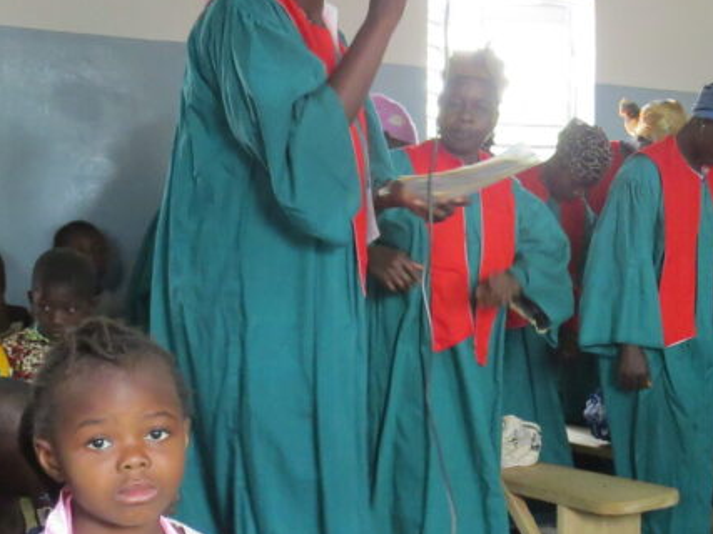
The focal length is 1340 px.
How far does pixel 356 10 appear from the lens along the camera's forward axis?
5749mm

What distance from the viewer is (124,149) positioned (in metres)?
5.44

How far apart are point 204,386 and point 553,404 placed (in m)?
2.21

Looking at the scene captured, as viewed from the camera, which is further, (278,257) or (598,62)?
(598,62)

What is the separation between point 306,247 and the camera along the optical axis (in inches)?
102

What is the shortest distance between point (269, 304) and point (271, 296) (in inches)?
0.6

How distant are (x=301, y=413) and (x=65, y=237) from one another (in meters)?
2.89

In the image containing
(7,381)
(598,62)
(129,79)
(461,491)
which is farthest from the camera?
(598,62)

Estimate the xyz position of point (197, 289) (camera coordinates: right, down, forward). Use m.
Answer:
(-0.30, 0.04, 2.61)

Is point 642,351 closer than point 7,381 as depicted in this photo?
No

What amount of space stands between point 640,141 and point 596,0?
1.14m

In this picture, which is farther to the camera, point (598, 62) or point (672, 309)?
point (598, 62)

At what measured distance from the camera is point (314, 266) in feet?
8.49

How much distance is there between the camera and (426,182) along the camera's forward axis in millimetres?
2903

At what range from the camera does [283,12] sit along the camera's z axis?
257 cm

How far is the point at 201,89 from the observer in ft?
8.73

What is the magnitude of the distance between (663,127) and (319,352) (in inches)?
124

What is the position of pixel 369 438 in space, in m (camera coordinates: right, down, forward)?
(0.04, 0.47, 3.68)

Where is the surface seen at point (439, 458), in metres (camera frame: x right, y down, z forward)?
(0.20, 0.47, 3.24)

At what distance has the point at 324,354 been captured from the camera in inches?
101

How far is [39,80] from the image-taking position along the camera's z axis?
5265mm

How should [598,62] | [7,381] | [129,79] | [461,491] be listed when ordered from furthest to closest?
[598,62] > [129,79] > [461,491] > [7,381]

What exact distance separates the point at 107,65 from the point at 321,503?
10.4 ft
